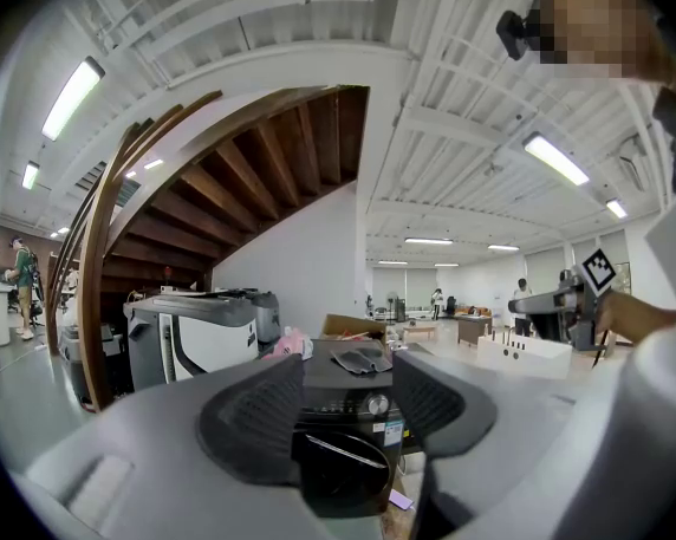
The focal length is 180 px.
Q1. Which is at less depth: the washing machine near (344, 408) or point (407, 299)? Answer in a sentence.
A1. Out of the washing machine near (344, 408) and point (407, 299), closest to the camera is the washing machine near (344, 408).

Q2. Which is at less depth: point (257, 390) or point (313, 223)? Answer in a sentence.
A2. Out of point (257, 390) and point (313, 223), closest to the camera is point (257, 390).

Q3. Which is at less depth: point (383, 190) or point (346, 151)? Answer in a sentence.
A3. Out of point (383, 190) and point (346, 151), closest to the camera is point (346, 151).

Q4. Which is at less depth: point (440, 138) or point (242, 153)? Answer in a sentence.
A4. Out of point (440, 138) and point (242, 153), closest to the camera is point (242, 153).

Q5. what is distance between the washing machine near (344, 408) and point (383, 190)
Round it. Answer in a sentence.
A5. The distance of the washing machine near (344, 408) from point (383, 190) is about 2.6 metres.

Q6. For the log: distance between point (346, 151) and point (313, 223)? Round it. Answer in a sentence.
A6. Point (313, 223) lies at a distance from point (346, 151) of about 0.9 metres.

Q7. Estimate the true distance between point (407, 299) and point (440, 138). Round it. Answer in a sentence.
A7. The actual distance between point (407, 299) and point (440, 138) is close to 4.8 metres.

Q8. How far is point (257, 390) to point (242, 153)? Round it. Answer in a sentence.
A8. The Euclidean distance from point (257, 390) to point (242, 153) measures 1.5 metres.

